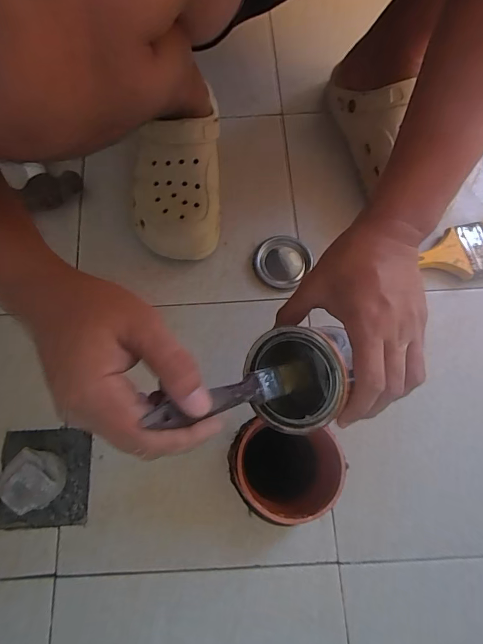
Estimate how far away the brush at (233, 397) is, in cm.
26.3
